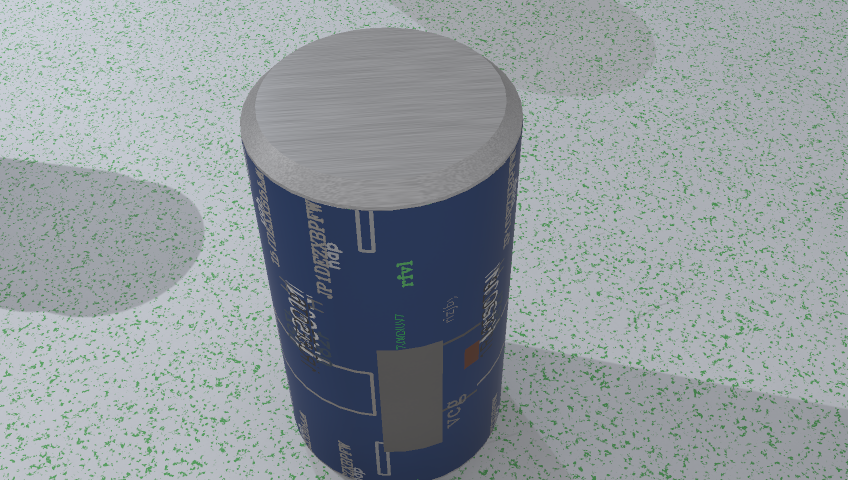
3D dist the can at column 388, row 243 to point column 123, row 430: 14.1 centimeters.
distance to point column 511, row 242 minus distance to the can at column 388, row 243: 3.4 centimeters.
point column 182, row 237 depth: 35.8 centimeters.
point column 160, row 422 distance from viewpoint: 29.9 centimeters.
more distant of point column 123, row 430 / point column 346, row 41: Point column 123, row 430.
